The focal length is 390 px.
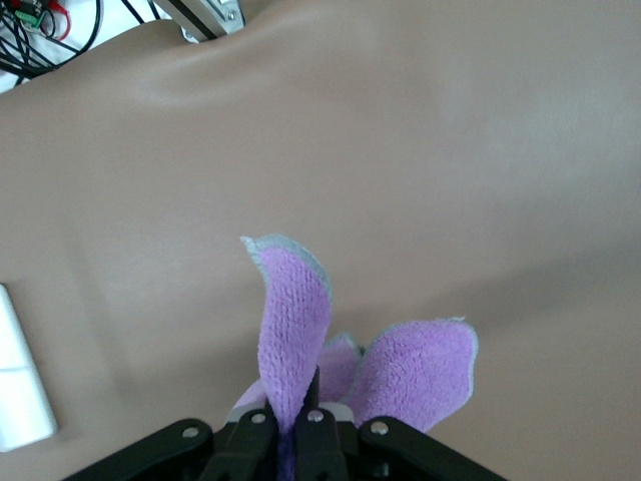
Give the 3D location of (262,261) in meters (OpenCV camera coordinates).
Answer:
(-0.023, 0.007, 0.150)

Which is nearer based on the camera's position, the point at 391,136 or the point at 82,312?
the point at 391,136

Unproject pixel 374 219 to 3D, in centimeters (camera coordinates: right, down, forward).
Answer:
(6.1, -2.6, 46.3)

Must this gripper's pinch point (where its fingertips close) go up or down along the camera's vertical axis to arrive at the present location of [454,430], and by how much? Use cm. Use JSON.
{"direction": "down", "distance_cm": 16.5}

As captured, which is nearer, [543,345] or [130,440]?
[543,345]

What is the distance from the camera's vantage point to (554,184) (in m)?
0.422

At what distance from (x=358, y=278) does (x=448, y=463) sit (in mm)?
377

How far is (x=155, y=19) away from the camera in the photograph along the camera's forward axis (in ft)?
1.662

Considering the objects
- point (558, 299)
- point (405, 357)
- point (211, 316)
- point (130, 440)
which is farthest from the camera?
point (130, 440)

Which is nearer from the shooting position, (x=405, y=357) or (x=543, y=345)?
(x=405, y=357)

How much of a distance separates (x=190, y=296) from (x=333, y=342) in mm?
387

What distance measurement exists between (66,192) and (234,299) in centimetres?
28.9

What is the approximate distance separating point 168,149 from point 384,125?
0.922 ft

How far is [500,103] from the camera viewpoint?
16.86 inches

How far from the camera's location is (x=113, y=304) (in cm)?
53.7

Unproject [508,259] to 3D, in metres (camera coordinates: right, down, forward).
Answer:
(0.209, 0.019, 0.436)

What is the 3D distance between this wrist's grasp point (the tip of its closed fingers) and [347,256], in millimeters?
313

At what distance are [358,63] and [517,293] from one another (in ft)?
1.060

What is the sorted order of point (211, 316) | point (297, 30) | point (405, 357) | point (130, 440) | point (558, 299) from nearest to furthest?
point (405, 357) < point (558, 299) < point (297, 30) < point (211, 316) < point (130, 440)

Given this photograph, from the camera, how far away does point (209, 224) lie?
50.3 centimetres

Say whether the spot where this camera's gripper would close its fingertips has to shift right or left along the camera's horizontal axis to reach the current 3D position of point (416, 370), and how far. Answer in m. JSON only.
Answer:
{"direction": "right", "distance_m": 0.049}

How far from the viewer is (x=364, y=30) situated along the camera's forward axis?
1.485 ft

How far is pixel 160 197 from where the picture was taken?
1.687ft

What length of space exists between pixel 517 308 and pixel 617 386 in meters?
0.133

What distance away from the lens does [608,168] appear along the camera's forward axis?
411 mm

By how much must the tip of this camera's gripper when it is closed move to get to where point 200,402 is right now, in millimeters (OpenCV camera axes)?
(-154, 156, 356)

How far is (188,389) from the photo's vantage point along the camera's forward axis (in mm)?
523
